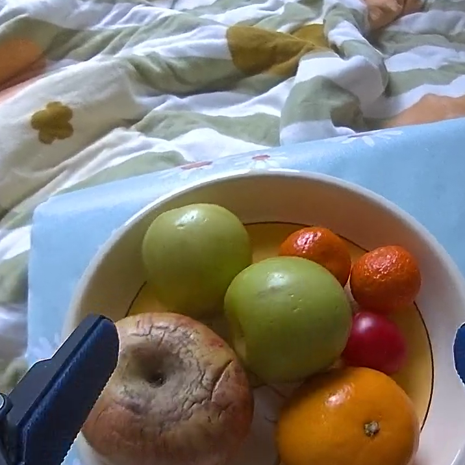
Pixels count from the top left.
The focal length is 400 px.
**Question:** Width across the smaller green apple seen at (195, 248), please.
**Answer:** roughly 5 cm

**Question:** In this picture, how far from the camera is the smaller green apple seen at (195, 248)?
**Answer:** roughly 17 cm

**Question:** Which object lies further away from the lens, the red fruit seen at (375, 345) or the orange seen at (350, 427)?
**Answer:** the red fruit

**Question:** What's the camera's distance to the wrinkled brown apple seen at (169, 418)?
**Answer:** roughly 12 cm

